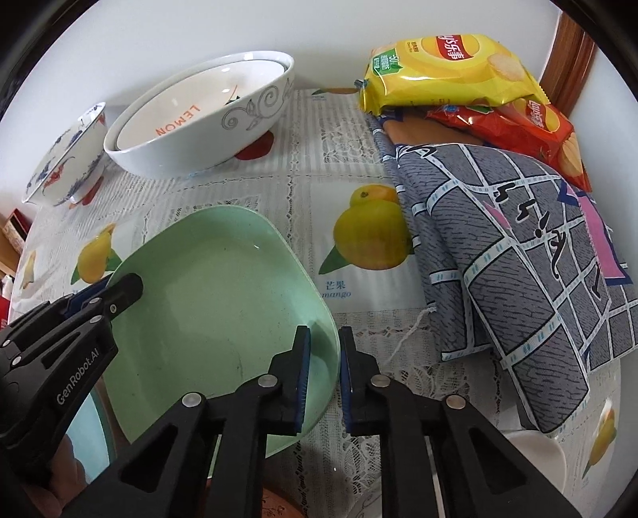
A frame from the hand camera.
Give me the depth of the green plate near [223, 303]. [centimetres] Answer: 13.8
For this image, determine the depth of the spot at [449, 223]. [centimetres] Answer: 10.9
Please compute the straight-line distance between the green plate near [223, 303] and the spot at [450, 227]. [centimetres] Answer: 13.2
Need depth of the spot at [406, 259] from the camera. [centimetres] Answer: 15.3
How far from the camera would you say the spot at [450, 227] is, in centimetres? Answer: 10.8
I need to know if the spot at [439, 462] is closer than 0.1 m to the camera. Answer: yes
